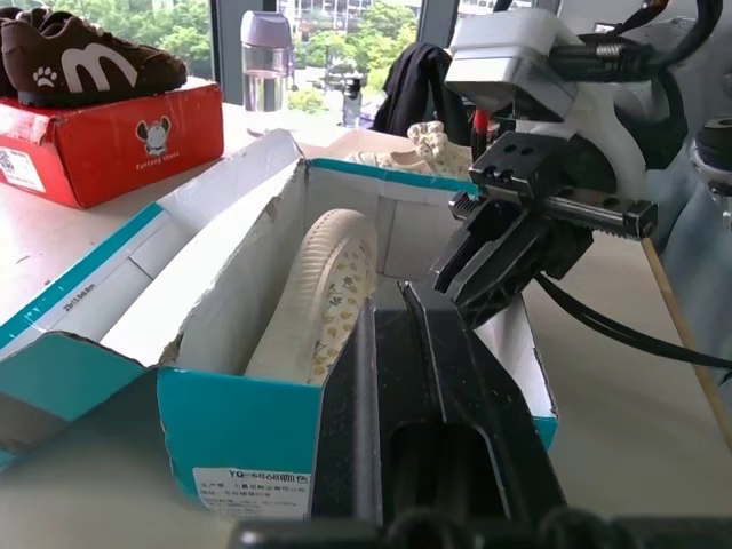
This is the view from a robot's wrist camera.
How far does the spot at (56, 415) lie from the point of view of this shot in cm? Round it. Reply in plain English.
Around 17 cm.

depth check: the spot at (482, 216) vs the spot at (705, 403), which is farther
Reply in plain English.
The spot at (705, 403) is deeper.

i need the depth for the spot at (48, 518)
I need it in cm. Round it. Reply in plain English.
It's about 18 cm away.

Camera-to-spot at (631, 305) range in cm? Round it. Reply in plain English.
Approximately 36 cm.

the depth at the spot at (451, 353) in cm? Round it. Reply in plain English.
I'd estimate 7 cm.

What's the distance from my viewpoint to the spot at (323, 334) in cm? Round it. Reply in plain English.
Around 21 cm.

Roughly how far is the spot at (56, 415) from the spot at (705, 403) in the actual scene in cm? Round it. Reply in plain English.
About 35 cm apart.

